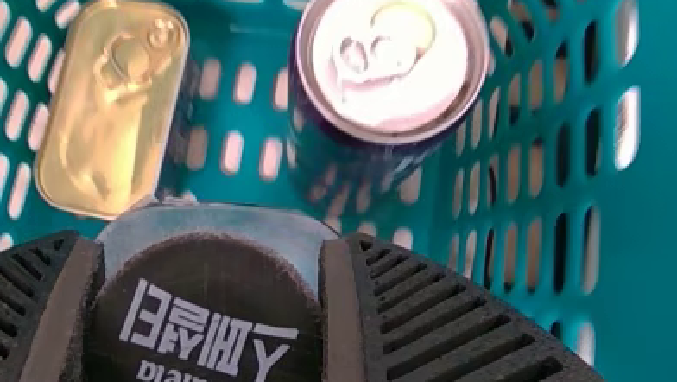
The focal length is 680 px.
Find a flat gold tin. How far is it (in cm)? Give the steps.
Pixel: (114, 111)
Endpoints: (94, 217), (150, 0)
Size in pixels = sqrt((150 - 94)^2 + (217 - 0)^2) = 224 px
Physical size: about 10.3 cm
Depth = focal length * physical size / size in pixels = 680 * 10.3 / 224 = 31.3 cm
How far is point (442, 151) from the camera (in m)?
0.331
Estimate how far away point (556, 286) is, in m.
0.206
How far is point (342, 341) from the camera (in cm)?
9.4
